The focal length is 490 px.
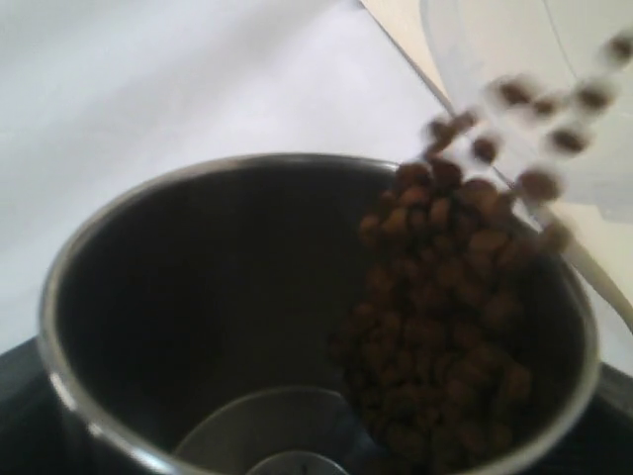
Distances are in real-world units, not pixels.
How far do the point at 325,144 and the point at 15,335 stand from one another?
0.918 ft

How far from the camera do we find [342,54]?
46.4 cm

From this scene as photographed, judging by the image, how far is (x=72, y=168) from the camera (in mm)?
405

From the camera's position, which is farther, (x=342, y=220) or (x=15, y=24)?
(x=15, y=24)

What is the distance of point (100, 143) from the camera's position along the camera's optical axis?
41.5cm

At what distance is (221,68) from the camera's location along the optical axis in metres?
0.449

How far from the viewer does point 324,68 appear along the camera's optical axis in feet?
1.499

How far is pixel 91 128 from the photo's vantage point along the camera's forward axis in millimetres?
420

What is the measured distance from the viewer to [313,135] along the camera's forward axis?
1.407 feet

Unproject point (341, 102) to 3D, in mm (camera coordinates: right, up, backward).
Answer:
(25, 103, -444)

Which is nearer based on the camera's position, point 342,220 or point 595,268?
point 342,220

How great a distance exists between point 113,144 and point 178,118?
0.059 metres

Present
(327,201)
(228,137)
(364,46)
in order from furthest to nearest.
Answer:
(364,46) > (228,137) > (327,201)

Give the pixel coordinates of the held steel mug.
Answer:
(198, 297)

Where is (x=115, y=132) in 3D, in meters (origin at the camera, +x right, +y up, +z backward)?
(-0.171, 0.071, -0.420)

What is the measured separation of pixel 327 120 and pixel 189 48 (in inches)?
5.75

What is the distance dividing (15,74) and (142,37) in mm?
114

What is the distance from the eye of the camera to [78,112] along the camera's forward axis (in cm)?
42.4
